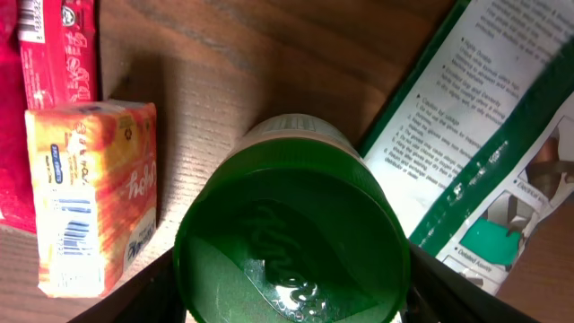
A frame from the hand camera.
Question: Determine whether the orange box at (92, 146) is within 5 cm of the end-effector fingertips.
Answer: no

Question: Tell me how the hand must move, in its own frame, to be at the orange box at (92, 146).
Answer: 6.6 cm to the left, then 3.4 cm up, then 2.1 cm forward

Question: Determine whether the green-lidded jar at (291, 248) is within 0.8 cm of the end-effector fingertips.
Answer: no

